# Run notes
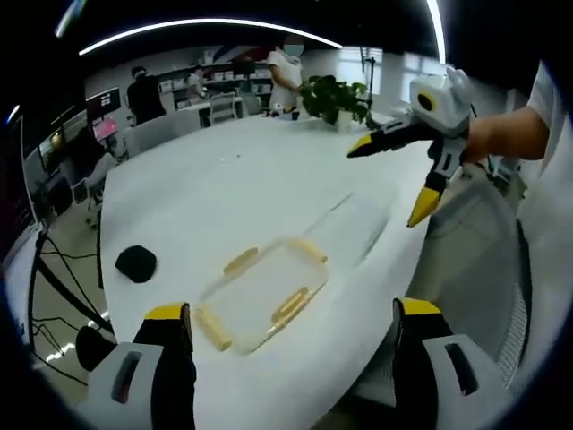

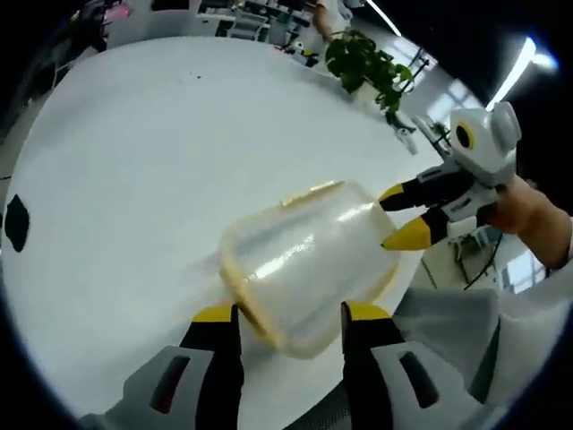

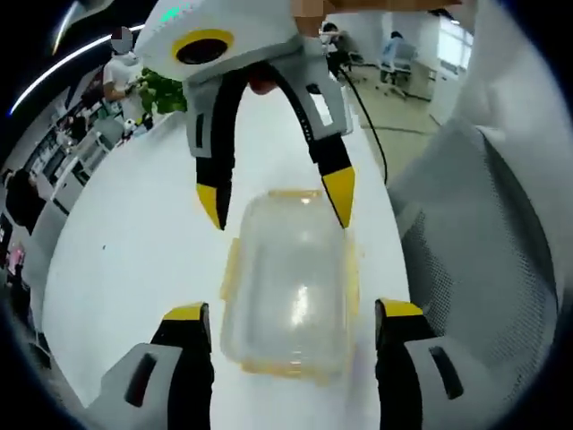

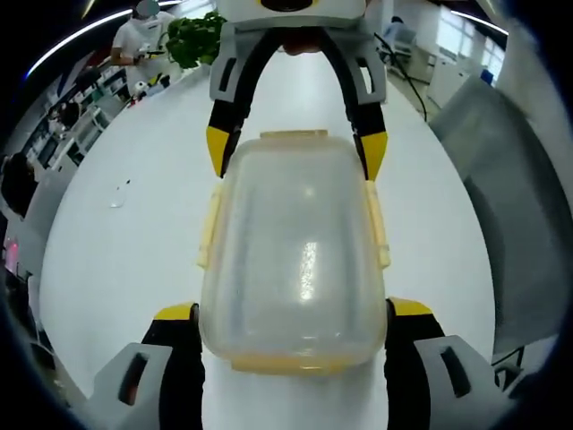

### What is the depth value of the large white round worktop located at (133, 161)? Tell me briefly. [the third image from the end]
Approximately 17.2 centimetres.

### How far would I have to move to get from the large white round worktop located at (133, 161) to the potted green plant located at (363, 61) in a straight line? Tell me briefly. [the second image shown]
~69.6 centimetres

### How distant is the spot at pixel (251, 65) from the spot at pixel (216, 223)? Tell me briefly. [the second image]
About 54.5 centimetres.

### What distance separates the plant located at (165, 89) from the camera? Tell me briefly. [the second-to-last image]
Looks like 41.8 centimetres.

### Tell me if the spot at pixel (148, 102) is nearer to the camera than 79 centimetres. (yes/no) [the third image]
yes

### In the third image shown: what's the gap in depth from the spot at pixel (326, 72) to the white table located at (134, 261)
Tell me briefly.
Close to 16.8 centimetres.

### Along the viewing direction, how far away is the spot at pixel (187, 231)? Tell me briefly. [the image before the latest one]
28.1 centimetres from the camera.

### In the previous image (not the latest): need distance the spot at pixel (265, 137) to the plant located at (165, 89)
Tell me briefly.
roughly 43.0 centimetres

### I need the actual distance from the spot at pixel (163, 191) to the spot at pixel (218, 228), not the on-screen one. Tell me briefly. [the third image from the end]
Roughly 8.0 centimetres in a straight line.

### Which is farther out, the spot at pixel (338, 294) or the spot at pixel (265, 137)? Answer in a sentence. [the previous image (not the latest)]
The spot at pixel (265, 137) lies farther out.

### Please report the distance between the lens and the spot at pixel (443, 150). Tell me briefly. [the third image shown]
Roughly 19.1 centimetres from the viewpoint.

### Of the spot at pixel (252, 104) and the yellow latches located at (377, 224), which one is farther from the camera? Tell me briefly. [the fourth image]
The spot at pixel (252, 104).

